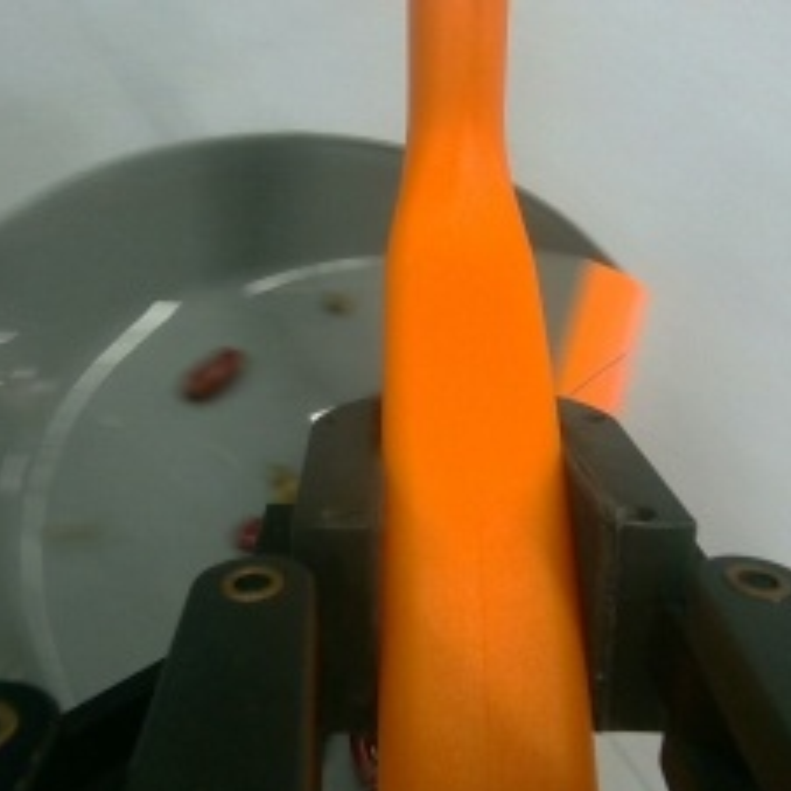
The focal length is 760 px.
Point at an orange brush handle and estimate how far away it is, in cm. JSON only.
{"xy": [488, 729], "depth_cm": 7.4}
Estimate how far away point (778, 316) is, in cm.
20.1
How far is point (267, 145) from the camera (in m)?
0.199
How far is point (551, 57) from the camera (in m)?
0.262
